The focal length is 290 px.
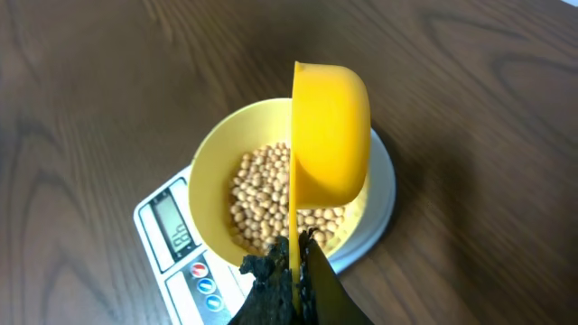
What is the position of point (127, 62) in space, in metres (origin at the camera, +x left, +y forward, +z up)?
(0.213, 0.392, 0.132)

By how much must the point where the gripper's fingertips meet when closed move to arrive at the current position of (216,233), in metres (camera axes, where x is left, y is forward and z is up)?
(0.047, 0.102, -0.014)

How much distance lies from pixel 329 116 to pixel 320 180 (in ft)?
0.07

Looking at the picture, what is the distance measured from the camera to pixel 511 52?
0.956ft

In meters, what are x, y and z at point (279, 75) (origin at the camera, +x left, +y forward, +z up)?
(0.008, 0.334, 0.097)

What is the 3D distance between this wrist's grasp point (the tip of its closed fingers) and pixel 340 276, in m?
0.15

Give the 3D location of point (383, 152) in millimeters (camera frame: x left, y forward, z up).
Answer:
(-76, 230, 7)

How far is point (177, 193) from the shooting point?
10.56 inches

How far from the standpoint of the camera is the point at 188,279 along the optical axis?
0.24 metres

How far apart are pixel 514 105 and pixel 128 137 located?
39.8cm

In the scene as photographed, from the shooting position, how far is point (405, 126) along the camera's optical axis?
278 millimetres

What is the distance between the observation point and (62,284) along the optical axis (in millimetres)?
273

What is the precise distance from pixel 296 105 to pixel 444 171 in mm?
202

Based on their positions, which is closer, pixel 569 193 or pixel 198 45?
pixel 569 193

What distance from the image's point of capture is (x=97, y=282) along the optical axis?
268 mm

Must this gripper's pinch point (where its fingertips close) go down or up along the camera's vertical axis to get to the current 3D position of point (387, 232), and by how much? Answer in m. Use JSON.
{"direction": "down", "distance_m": 0.024}

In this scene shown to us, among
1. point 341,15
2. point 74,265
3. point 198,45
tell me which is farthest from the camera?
point 198,45

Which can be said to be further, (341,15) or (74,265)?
(341,15)

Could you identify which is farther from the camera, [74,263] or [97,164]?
[97,164]

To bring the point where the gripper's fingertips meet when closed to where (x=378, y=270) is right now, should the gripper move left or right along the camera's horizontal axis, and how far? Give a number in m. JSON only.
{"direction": "right", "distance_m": 0.073}

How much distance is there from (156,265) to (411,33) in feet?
1.15

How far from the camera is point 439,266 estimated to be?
0.22 m

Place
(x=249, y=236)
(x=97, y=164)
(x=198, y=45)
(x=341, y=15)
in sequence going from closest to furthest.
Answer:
(x=249, y=236)
(x=97, y=164)
(x=341, y=15)
(x=198, y=45)

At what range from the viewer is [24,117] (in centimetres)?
38.3

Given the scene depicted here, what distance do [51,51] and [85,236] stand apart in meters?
0.32

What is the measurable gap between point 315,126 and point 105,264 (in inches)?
10.72

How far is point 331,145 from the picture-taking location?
10.3 cm
